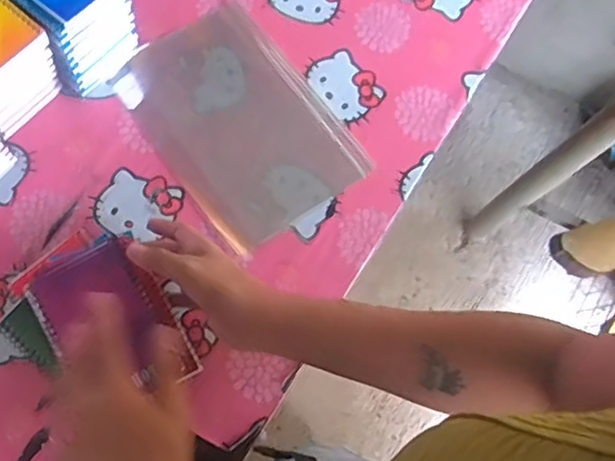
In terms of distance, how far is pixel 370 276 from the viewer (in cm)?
155.0

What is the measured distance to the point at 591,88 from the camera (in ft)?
6.240

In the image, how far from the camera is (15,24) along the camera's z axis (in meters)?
0.515

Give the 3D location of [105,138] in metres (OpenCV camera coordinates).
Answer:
(-0.210, -0.096, 0.607)

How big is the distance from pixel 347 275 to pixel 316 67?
23.7 centimetres

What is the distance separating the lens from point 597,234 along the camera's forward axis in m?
1.442

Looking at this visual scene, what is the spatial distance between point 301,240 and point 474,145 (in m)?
1.307

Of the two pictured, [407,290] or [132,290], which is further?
[407,290]

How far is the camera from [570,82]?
6.223 ft

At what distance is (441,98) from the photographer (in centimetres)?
69.0

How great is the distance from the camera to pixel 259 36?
67.3cm

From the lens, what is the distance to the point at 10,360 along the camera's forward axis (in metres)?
0.512

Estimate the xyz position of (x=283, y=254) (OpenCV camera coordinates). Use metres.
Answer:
(-0.025, 0.023, 0.591)

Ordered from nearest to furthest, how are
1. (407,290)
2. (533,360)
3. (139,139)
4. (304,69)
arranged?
1. (533,360)
2. (139,139)
3. (304,69)
4. (407,290)

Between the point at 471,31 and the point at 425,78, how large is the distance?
0.308 feet

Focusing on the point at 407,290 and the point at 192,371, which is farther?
the point at 407,290

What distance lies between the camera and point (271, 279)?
22.75 inches

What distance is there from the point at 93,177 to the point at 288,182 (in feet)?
0.657

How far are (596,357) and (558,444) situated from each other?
0.179 metres

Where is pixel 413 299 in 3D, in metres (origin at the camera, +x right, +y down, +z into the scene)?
(0.255, 0.171, 1.578)

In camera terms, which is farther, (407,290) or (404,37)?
(407,290)

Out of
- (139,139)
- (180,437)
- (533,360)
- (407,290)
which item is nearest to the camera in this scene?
(180,437)

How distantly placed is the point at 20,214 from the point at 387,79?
1.361ft
